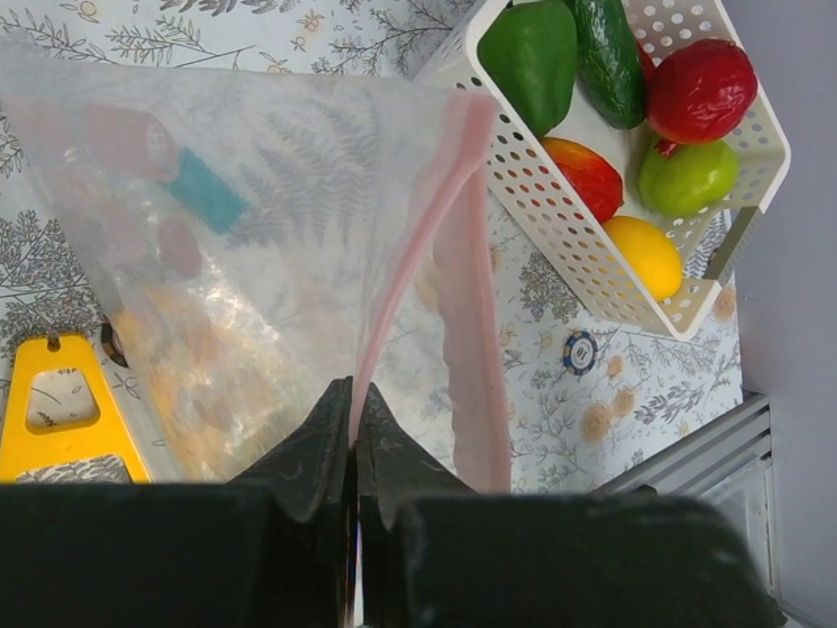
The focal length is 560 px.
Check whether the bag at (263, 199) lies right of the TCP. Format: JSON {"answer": false}
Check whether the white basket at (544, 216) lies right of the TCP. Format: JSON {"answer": true}
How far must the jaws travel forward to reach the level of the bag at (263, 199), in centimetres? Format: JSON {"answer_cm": 18.0}
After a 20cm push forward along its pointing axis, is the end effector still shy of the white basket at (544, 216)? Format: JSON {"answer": true}
